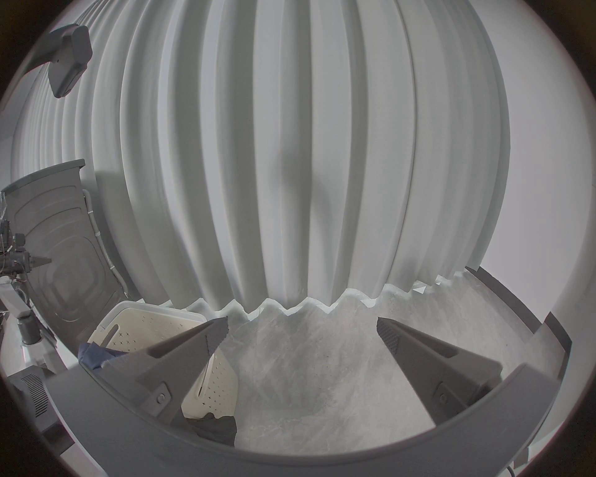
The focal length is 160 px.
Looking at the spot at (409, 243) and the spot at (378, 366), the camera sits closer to the spot at (378, 366).
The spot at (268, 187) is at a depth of 54 cm.
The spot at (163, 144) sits 44 cm from the camera.
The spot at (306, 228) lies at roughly 64 cm from the camera.
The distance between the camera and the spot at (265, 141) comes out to 48 cm.
